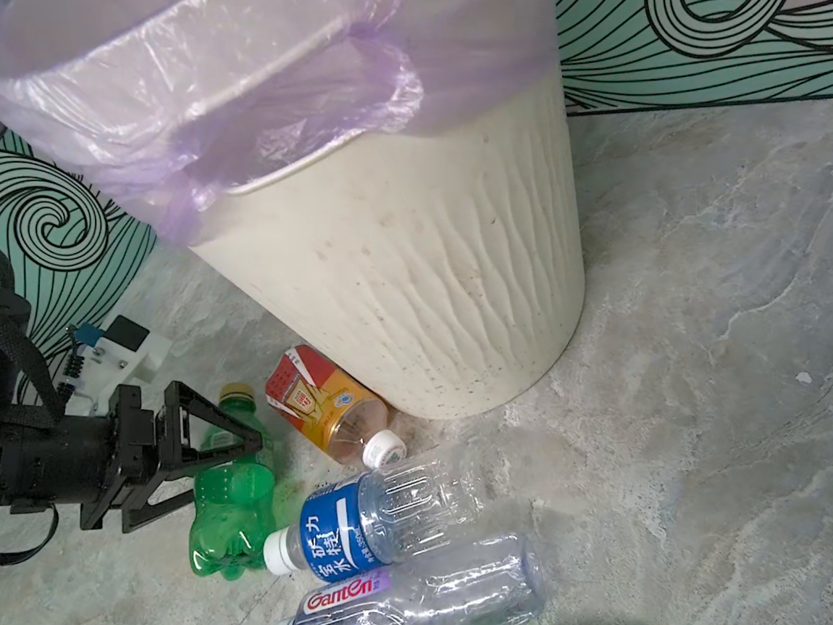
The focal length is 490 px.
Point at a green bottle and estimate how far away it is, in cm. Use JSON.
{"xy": [231, 525], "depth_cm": 37.1}
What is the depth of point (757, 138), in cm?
41.9
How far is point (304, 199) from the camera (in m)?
0.20
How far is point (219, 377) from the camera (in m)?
0.53
